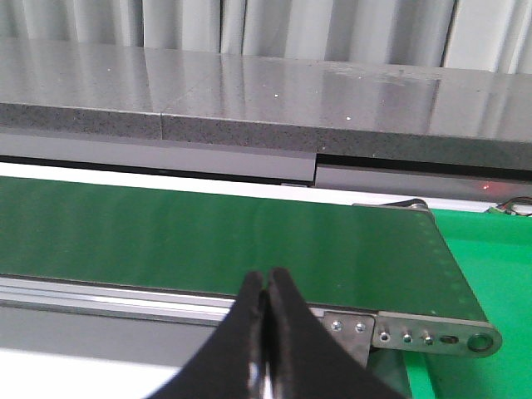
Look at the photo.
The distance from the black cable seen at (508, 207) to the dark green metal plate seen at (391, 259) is 0.323 m.
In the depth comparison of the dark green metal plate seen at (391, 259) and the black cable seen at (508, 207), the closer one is the dark green metal plate.
